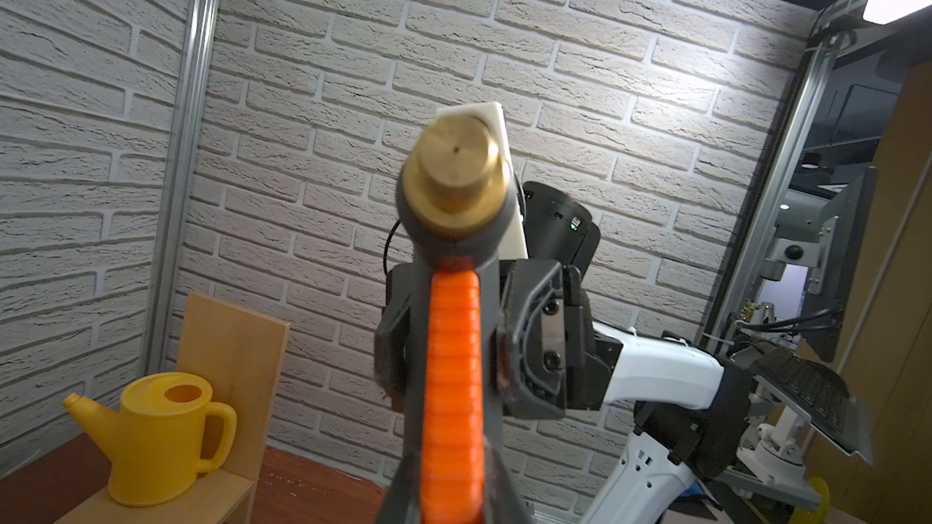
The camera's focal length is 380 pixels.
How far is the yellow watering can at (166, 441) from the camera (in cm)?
46.6
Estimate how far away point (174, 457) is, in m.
0.466
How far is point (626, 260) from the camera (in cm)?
66.0
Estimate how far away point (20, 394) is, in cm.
54.6
